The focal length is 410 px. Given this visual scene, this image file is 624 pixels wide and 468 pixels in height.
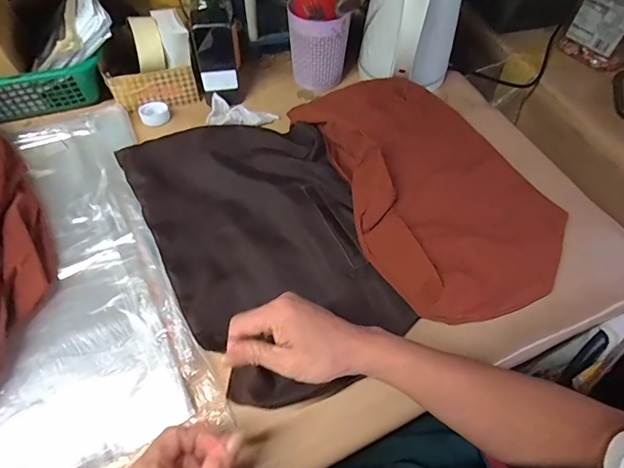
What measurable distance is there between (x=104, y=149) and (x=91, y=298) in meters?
0.225

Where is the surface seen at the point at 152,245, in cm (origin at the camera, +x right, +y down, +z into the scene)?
(-18.8, 1.4, 49.0)

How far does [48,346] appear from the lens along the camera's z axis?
41.4cm

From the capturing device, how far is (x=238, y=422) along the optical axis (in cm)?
39.0

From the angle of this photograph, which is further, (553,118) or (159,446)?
(553,118)

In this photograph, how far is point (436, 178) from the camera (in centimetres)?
54.7

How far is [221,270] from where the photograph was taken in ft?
1.580

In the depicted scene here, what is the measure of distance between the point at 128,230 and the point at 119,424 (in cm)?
21.8

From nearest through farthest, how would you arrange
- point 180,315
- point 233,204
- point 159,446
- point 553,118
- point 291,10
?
1. point 159,446
2. point 180,315
3. point 233,204
4. point 291,10
5. point 553,118

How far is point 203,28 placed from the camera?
0.556m

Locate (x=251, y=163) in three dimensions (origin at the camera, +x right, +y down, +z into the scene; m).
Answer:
(-0.083, -0.097, 0.567)

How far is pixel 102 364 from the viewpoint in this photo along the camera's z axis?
0.411 metres

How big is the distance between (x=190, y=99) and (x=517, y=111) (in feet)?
2.152

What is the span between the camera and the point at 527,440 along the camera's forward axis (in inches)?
12.77

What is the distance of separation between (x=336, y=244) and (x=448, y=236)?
135 mm

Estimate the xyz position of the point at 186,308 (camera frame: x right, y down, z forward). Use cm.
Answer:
(-13.4, 8.1, 44.5)

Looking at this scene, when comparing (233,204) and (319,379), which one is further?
(233,204)

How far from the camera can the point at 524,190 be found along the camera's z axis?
1.743 ft

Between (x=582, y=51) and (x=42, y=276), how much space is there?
3.184 ft

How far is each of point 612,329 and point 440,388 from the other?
313 mm

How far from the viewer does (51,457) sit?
36.4cm

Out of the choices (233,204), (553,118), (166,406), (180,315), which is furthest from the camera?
(553,118)
